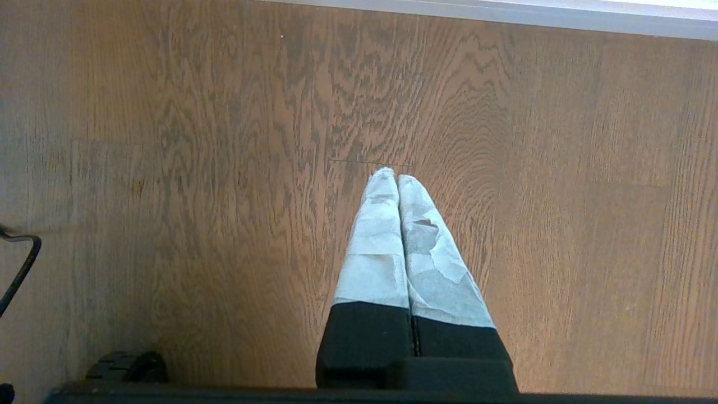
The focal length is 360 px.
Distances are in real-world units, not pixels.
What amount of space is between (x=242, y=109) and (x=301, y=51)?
124 millimetres

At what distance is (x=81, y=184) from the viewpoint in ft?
1.81

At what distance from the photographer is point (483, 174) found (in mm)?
560

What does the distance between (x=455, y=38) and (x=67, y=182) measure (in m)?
0.63

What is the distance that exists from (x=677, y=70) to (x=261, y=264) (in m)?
0.71

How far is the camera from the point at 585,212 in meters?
0.57

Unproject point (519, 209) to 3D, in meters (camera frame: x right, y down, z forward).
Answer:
(0.248, 0.009, 0.567)

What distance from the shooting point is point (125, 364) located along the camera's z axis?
0.49 m

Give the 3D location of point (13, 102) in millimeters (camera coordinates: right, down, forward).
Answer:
(-523, -152, 538)

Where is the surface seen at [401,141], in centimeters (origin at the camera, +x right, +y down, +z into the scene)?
(6.2, -9.5, 55.1)

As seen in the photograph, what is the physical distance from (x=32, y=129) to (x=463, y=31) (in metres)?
0.67

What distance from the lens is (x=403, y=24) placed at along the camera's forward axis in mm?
532

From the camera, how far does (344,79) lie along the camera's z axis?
54.0 cm

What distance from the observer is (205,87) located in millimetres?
539

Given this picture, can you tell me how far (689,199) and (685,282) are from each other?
0.14 meters

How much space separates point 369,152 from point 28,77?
522 millimetres

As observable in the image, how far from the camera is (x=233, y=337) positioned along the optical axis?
0.58 meters

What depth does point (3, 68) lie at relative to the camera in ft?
1.75
